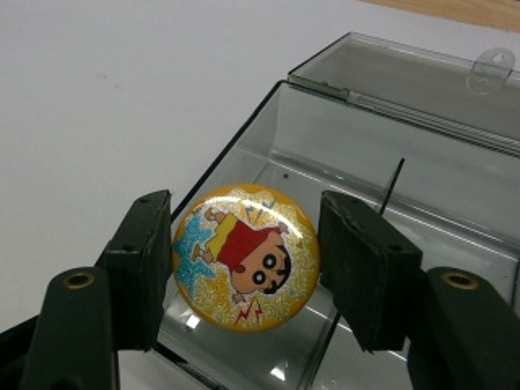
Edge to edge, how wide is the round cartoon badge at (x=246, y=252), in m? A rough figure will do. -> About 0.04 m.
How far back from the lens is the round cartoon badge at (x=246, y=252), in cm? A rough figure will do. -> About 9 cm.
